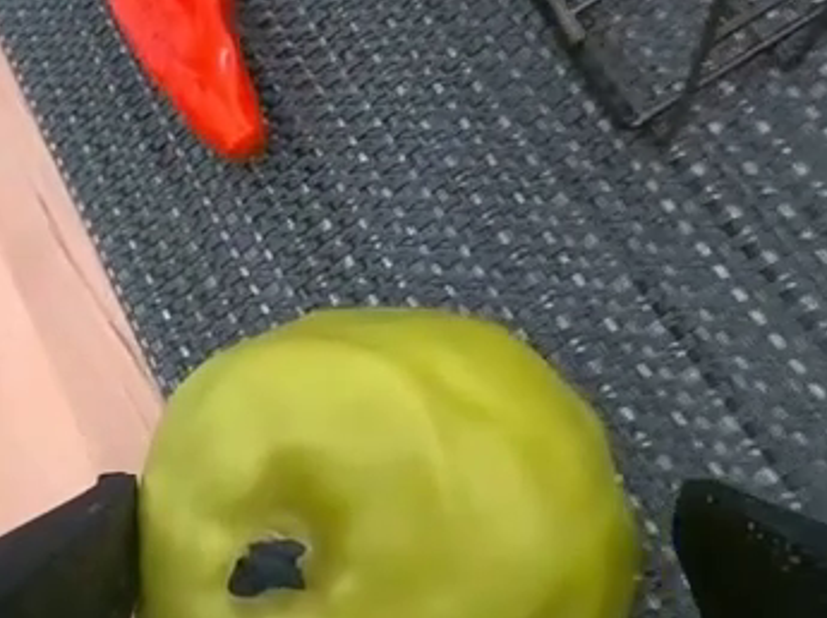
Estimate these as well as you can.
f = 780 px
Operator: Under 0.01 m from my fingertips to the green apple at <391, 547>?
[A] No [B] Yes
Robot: A
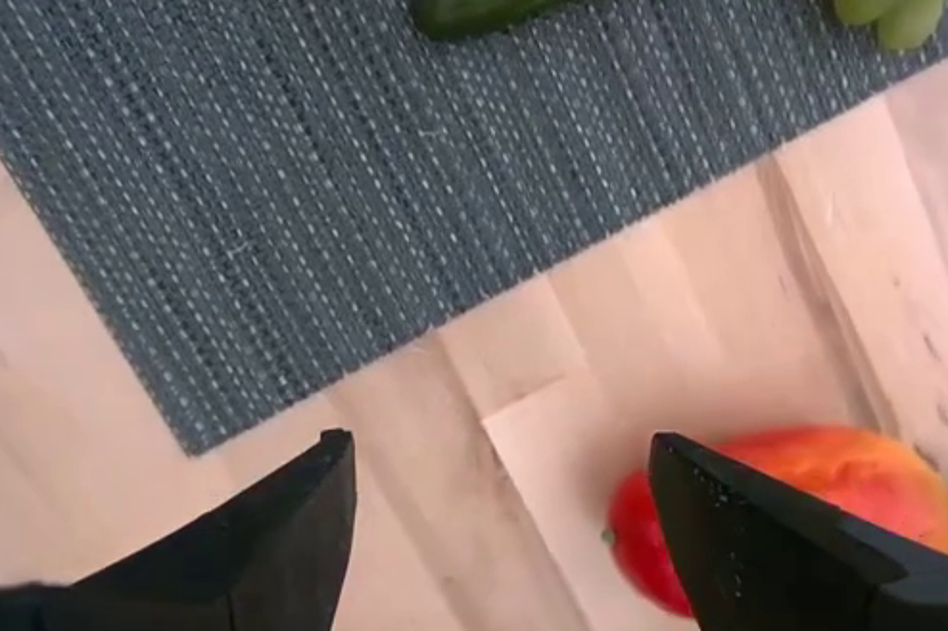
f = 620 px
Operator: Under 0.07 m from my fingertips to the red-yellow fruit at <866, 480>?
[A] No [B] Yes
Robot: A
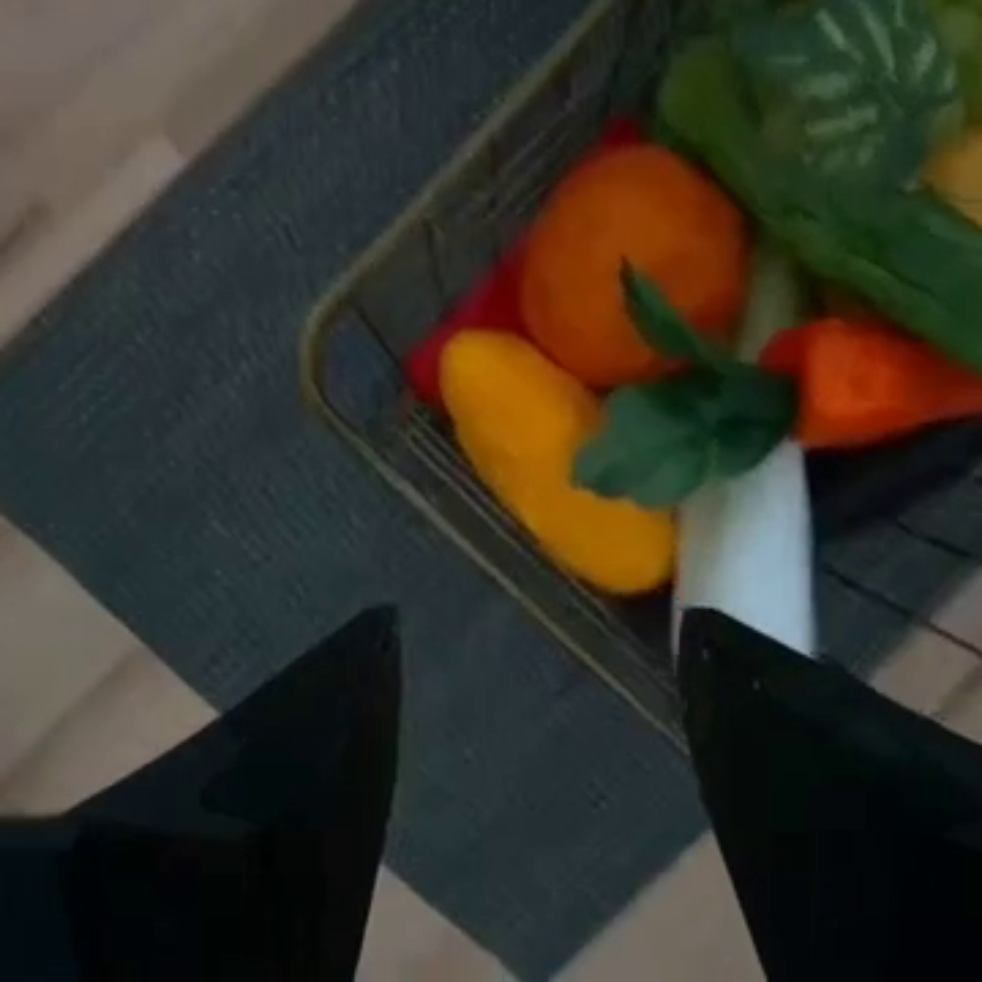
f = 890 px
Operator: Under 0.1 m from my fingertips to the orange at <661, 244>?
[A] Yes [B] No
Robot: B
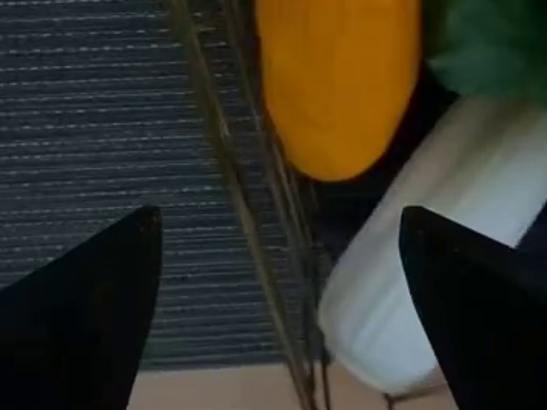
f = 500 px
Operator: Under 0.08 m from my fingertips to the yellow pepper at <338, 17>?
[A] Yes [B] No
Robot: A
